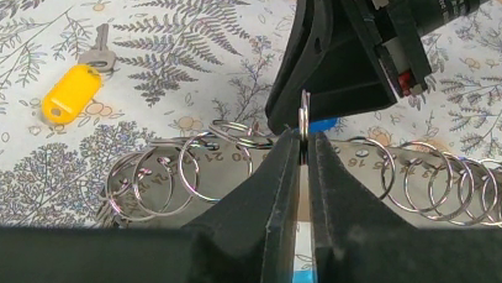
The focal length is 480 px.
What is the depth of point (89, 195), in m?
0.269
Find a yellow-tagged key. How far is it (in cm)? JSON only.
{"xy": [73, 92], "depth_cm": 30.6}
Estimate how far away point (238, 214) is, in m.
0.084
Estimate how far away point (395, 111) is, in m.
0.359
